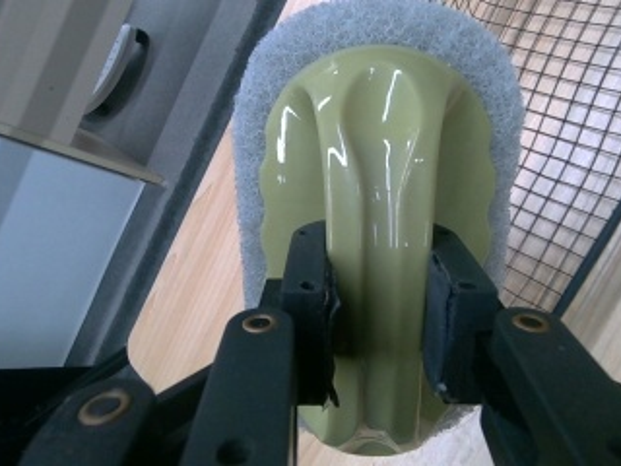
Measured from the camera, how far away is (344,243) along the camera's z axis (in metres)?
0.088

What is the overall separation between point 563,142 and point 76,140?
153.8cm

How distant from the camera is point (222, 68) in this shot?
1.467m

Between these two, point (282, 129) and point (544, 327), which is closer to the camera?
point (544, 327)

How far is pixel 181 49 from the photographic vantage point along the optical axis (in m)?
1.623

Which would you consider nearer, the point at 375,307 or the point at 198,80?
the point at 375,307

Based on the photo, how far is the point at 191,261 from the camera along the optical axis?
1.452 ft

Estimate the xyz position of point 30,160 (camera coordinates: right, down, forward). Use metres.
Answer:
(-0.757, -0.197, 1.164)

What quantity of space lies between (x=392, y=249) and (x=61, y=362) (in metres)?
1.693

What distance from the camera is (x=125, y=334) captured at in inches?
60.60

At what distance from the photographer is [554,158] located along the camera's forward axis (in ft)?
0.874

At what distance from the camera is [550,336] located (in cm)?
6.6

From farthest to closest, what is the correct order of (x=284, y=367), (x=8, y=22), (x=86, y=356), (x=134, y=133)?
(x=134, y=133) > (x=86, y=356) > (x=8, y=22) > (x=284, y=367)

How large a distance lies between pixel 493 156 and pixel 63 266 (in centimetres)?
148.9

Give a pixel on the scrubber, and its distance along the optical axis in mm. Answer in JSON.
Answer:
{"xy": [381, 183], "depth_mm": 85}

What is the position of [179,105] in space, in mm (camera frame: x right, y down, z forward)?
(-478, -466, 1563)

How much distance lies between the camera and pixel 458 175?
0.102 metres

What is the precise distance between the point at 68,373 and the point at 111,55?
1218mm
